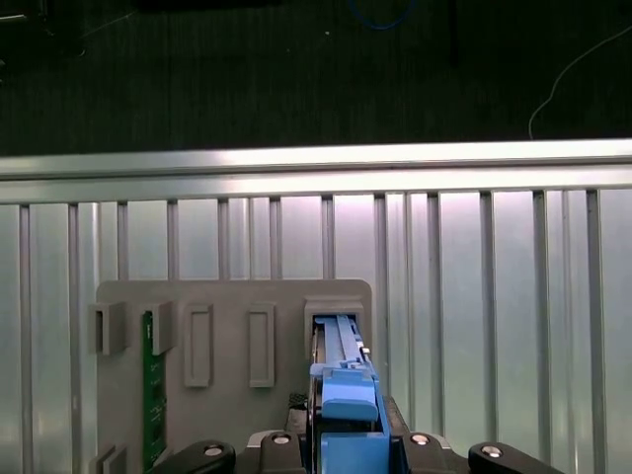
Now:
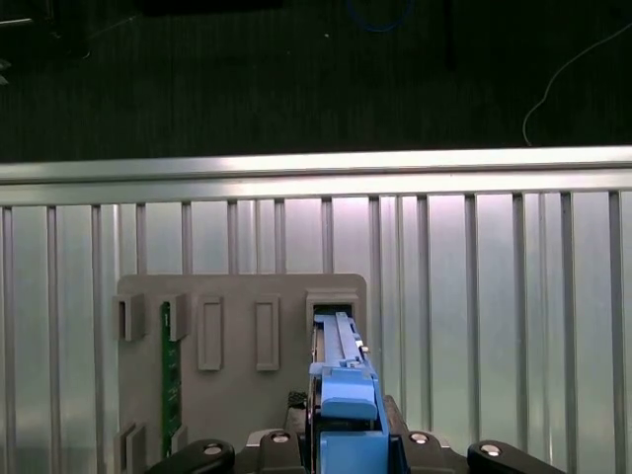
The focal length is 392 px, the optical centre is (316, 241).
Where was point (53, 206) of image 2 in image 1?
[27, 205]
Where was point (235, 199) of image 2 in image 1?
[226, 197]
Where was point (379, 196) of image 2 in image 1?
[385, 193]
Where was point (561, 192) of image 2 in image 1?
[587, 189]
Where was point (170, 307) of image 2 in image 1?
[152, 317]
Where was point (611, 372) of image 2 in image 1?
out of view
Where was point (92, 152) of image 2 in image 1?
[86, 153]
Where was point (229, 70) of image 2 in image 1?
[227, 68]
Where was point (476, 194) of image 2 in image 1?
[492, 191]
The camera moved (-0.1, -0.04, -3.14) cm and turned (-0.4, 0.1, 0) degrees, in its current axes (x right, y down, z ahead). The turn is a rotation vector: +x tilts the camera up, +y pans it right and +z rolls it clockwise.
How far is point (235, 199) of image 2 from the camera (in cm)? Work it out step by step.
Match in image 1: (226, 197)
Lens distortion: small
With the camera's turn undone = (226, 197) rotated by (0.4, -0.1, 0) degrees = (225, 194)
Disparity in x = 225 − 235 = -10 px
Pixels from centre = 225 − 316 = -91 px
Depth = (focal length × move right − pixels from centre × move ahead) / disparity = (392 × (-0.1) − (-91) × (-3.14)) / (-10) = (-39.2 − 285.74) / (-10) = -324.94 / (-10) = 32.5 cm
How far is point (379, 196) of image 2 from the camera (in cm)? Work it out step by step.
Match in image 1: (385, 193)
Lens distortion: small
With the camera's turn undone = (385, 193) rotated by (0.4, -0.1, 0) degrees = (384, 190)
Disparity in y = 190 − 196 = -6 px, too small to triangulate
Depth ≈ 32.6 cm
